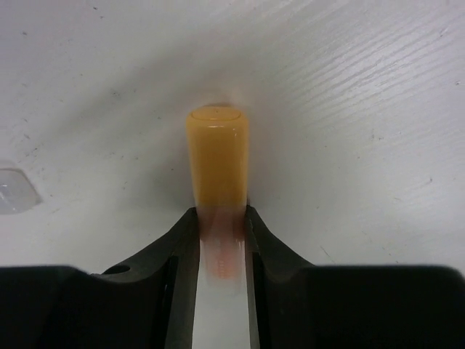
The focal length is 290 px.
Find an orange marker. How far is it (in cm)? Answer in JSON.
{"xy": [216, 129], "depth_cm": 10.9}
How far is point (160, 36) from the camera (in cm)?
10.4
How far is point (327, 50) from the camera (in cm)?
10.5
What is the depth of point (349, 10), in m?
0.10
